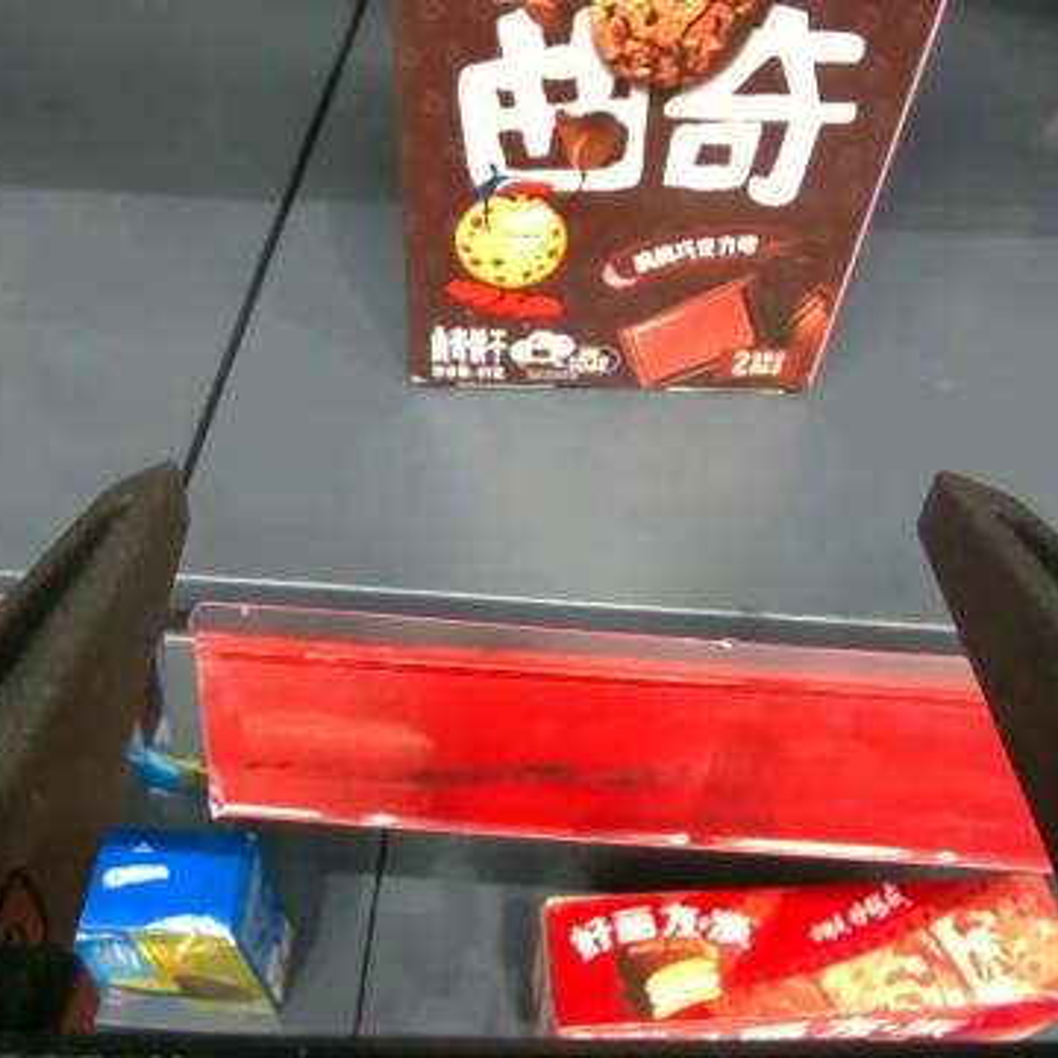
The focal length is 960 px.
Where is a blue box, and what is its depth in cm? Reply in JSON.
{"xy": [186, 915], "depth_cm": 52.1}
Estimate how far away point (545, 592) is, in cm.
18.9
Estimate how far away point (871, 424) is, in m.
0.217
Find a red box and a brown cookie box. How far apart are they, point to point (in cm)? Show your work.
Red box: pixel (824, 956), depth ≈ 45.5 cm
Brown cookie box: pixel (656, 177), depth ≈ 18.4 cm
Difference across the image ≈ 29.9 cm
Depth difference = 45.5 - 18.4 = 27.1 cm
Straight-line distance = sqrt(difference across the image^2 + depth difference^2) = sqrt(29.9^2 + 27.1^2) = 40.4 cm
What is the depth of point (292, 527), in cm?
19.9
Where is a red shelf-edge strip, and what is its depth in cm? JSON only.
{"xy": [733, 750], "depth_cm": 18.8}
